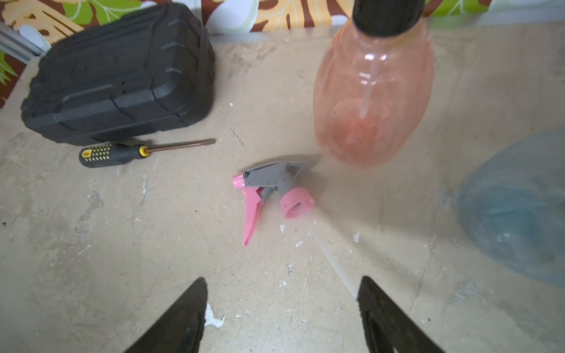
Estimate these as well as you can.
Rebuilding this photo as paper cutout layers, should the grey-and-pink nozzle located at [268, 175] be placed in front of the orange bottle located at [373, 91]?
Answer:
no
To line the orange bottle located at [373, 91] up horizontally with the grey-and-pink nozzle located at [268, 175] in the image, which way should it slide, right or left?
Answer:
left
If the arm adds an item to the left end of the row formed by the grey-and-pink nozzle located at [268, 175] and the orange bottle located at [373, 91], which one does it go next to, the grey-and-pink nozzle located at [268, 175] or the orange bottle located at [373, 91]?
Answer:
the grey-and-pink nozzle
